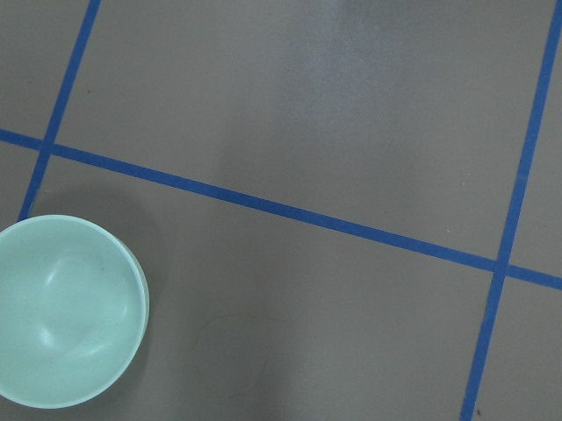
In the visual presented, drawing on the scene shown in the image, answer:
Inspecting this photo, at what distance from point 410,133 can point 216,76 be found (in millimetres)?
175

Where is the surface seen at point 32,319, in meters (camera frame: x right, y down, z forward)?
(-0.201, 0.090, 0.327)

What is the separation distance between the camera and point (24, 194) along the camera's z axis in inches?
13.78

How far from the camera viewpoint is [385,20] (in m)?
0.354

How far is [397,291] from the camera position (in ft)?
1.107

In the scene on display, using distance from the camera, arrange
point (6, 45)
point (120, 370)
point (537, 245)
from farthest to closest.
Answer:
point (6, 45) → point (537, 245) → point (120, 370)

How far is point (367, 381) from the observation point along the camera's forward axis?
0.333 meters

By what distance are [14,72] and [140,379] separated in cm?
29.0

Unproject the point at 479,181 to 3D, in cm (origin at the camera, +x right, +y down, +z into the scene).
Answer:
(16.7, -2.3, 34.2)

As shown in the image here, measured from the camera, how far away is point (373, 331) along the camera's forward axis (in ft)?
1.101

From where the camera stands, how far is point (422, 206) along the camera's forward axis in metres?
0.342

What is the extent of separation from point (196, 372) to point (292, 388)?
8.1 cm

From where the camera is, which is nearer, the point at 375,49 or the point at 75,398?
the point at 75,398

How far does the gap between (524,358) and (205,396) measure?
264 millimetres

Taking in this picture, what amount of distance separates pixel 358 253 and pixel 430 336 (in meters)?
0.090

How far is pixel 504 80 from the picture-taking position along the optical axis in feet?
1.142

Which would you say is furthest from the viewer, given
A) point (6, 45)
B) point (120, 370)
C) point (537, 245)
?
point (6, 45)

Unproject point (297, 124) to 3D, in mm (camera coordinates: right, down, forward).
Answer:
(14, -73, 349)

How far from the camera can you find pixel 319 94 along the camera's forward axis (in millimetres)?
351

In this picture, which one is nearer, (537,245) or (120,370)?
(120,370)

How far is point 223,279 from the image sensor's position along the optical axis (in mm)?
341

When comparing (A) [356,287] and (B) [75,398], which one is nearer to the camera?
(B) [75,398]

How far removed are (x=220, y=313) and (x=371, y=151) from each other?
0.187m
